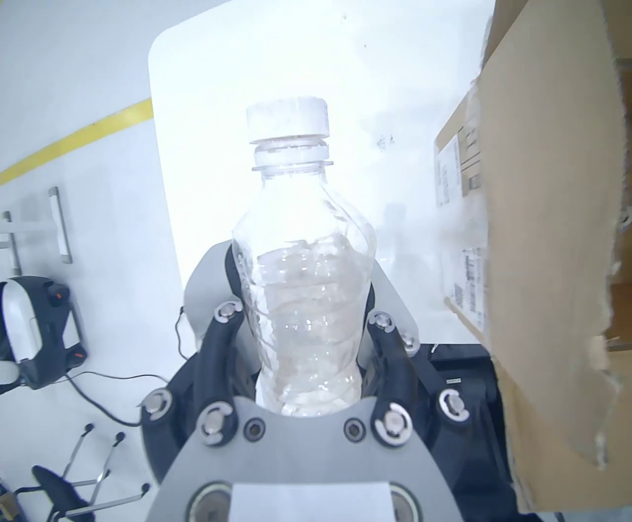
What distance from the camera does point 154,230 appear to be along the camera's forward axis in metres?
1.251

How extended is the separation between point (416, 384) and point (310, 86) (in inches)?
16.76

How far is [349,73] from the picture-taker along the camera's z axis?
341 mm

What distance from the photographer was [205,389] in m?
0.066

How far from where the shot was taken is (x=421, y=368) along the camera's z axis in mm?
81

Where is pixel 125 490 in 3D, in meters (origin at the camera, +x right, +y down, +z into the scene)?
(-1.344, 1.673, 1.559)

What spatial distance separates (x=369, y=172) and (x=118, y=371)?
1842 mm

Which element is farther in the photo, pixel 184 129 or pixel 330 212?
pixel 184 129

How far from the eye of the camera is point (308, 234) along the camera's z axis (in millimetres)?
85

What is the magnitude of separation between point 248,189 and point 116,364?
5.432ft

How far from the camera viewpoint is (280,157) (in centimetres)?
8.8

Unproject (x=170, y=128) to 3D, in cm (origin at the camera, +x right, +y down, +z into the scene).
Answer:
(-25.6, -25.5, 43.0)

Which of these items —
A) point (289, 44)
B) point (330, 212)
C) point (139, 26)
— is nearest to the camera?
point (330, 212)

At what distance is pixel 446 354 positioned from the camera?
0.737 meters

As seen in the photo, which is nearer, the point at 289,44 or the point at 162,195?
the point at 289,44

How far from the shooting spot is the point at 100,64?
4.125ft

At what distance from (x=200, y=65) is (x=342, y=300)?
516 millimetres

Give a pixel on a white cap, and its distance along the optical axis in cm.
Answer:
[288, 120], 8.4 cm
